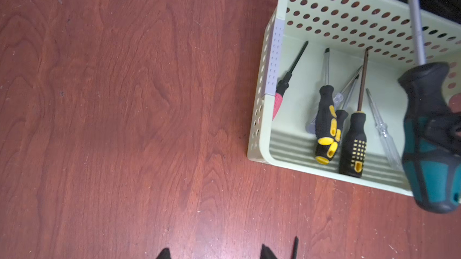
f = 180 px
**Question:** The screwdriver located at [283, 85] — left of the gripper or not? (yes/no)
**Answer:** no

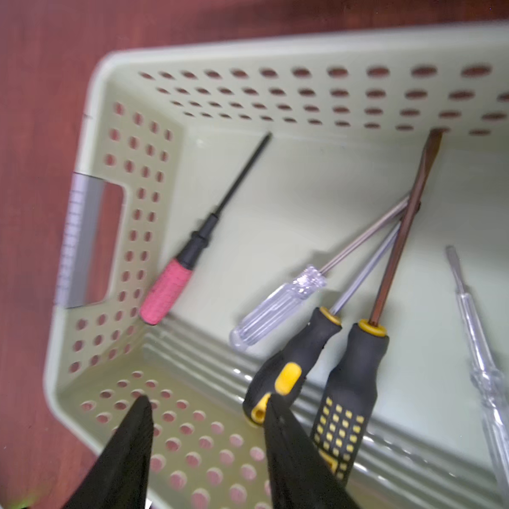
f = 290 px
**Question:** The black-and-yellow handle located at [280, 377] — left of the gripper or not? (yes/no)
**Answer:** no

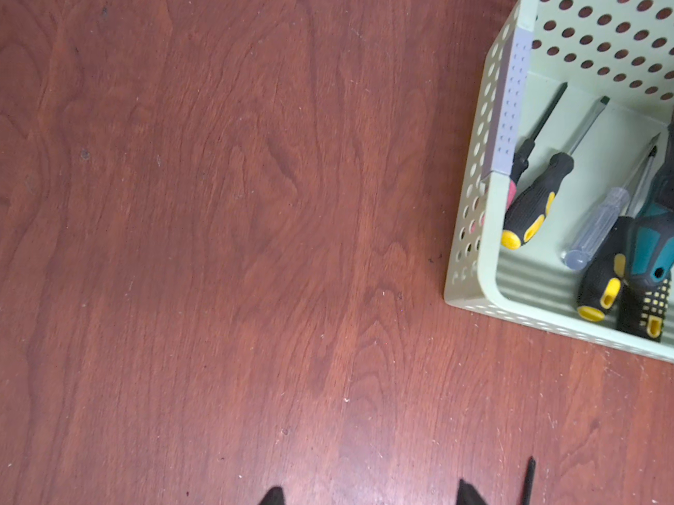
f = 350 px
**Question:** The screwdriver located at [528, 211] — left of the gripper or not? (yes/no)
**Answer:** no

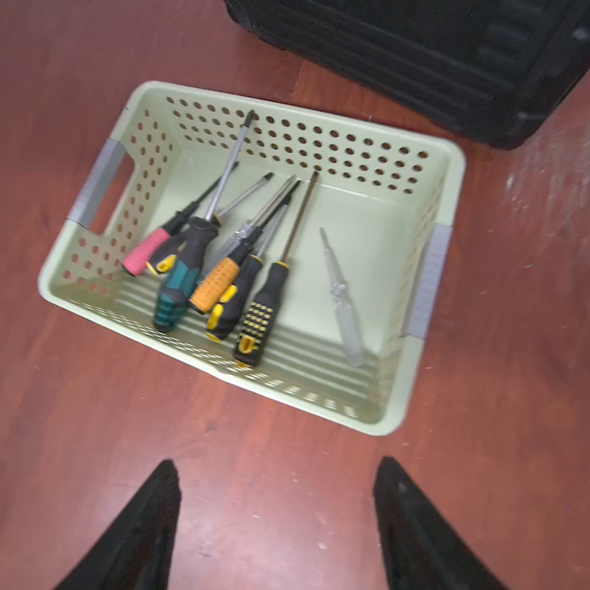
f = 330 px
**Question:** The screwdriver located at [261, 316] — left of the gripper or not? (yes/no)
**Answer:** yes

